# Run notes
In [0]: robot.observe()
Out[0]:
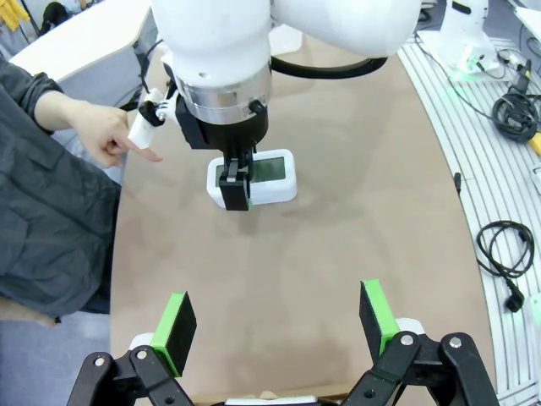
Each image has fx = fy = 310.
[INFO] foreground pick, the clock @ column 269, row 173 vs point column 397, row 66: clock @ column 269, row 173
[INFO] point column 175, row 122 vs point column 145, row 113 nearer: point column 145, row 113
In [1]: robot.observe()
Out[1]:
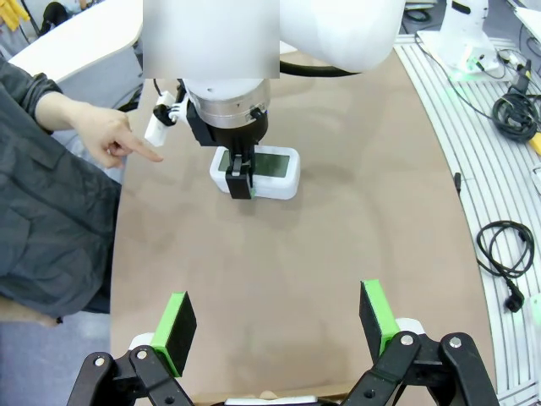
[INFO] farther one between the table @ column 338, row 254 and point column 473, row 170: point column 473, row 170
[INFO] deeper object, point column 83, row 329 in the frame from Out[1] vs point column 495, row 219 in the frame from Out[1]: point column 83, row 329 in the frame from Out[1]
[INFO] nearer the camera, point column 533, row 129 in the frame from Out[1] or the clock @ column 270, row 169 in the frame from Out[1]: clock @ column 270, row 169 in the frame from Out[1]
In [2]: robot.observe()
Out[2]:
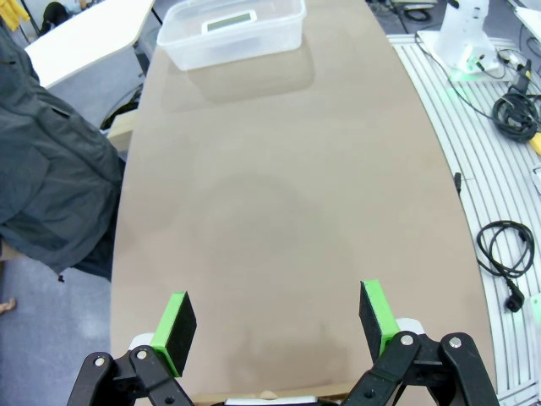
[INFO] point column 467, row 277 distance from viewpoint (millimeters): 391
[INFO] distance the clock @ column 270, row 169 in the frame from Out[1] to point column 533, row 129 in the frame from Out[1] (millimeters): 703
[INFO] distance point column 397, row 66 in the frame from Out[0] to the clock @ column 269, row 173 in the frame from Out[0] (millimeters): 387
